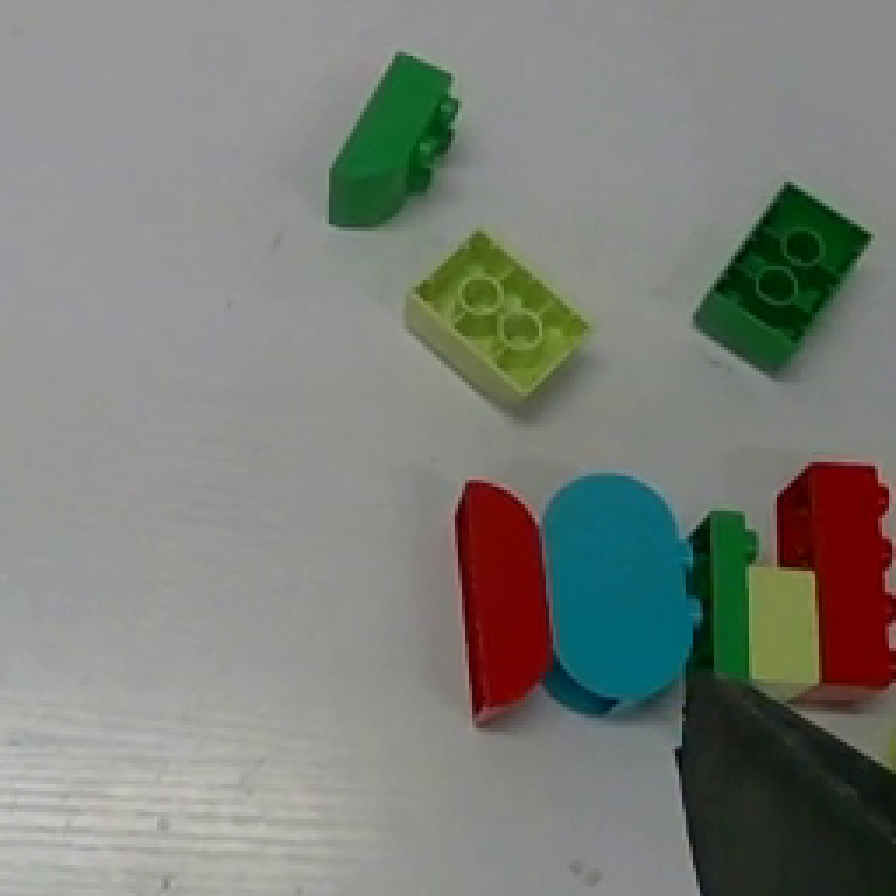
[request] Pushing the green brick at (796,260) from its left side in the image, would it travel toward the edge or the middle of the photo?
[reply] the edge
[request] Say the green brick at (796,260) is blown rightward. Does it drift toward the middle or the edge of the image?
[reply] the edge
